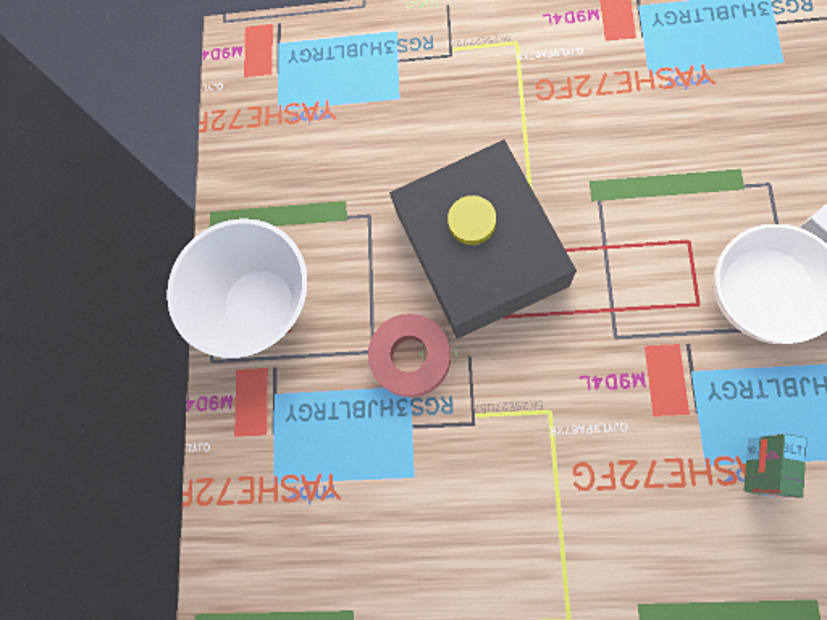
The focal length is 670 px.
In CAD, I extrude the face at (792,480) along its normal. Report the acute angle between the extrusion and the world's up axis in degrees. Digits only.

0

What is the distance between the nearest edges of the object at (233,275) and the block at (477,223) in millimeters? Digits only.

91

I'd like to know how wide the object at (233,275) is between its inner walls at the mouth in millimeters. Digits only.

114

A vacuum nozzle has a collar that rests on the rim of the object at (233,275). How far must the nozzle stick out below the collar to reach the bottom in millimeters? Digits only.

56

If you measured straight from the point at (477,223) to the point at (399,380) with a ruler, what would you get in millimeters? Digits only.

148

